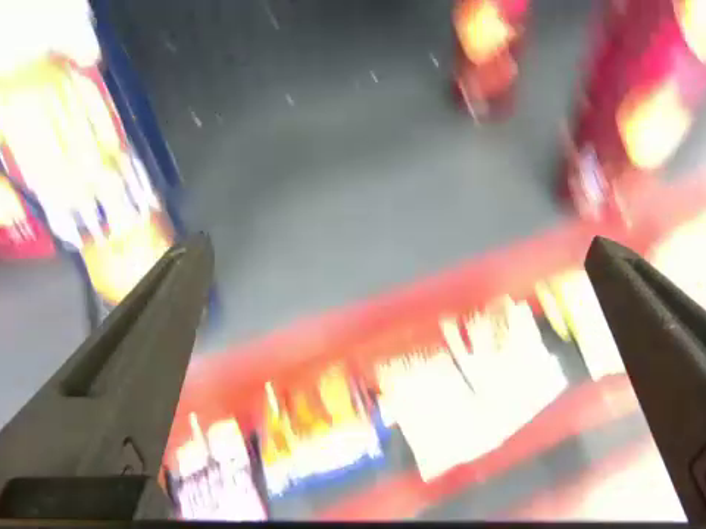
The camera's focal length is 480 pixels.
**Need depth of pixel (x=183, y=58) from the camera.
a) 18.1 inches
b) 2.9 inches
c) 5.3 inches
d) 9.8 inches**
a)

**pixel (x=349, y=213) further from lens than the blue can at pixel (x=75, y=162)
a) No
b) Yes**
b)

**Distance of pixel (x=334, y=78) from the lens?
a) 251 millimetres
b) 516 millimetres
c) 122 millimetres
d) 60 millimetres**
b)

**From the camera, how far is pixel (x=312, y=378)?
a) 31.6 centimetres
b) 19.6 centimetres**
a)

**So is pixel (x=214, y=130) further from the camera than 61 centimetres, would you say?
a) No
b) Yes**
a)

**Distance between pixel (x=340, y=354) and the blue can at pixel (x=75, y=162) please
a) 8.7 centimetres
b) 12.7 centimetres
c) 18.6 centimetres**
c)

